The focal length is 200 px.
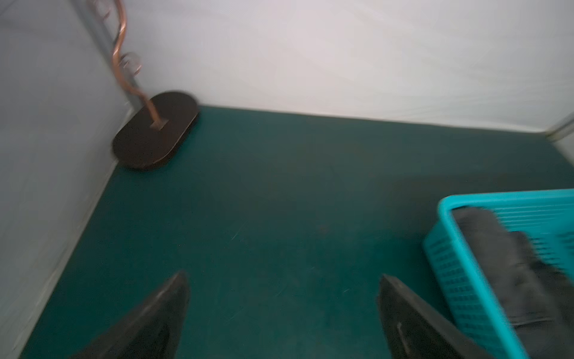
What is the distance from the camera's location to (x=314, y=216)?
1.308ft

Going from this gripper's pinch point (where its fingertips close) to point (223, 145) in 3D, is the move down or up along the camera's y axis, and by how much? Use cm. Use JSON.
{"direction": "up", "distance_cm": 11.7}

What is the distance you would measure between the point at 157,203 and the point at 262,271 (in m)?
0.230

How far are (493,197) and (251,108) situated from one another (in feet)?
1.717

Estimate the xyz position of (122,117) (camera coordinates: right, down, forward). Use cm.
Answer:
(-39.3, -13.2, 48.3)

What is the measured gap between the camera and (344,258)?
1.183 feet

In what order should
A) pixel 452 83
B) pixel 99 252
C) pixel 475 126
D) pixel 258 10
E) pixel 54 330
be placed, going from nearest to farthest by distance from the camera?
pixel 54 330 → pixel 99 252 → pixel 258 10 → pixel 452 83 → pixel 475 126

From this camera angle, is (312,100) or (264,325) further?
(312,100)

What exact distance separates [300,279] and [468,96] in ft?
1.997

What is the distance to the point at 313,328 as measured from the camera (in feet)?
0.992

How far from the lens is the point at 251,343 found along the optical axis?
11.22 inches

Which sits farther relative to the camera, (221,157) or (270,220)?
(221,157)

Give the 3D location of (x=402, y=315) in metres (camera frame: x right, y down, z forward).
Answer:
(0.045, 0.050, 0.076)

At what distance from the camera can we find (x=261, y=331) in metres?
0.293

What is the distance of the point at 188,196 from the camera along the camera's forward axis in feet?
1.285

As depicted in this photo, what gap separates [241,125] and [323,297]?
0.394m

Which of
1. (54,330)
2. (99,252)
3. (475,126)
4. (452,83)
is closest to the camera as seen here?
(54,330)

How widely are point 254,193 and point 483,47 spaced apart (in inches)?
22.44

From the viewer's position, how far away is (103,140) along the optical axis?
17.30 inches

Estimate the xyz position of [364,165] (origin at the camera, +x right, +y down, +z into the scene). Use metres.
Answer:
(0.191, -0.024, 0.484)

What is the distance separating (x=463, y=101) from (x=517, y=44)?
13.5cm

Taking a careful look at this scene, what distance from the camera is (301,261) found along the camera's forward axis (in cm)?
35.1

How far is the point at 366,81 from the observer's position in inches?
19.36

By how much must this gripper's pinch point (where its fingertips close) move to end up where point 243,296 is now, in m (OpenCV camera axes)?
(-0.065, 0.126, 0.218)

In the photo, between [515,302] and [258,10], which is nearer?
[515,302]

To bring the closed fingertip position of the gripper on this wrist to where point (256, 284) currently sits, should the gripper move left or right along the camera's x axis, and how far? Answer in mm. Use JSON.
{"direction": "left", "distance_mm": 46}

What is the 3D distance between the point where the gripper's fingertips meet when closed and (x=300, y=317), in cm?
26.3
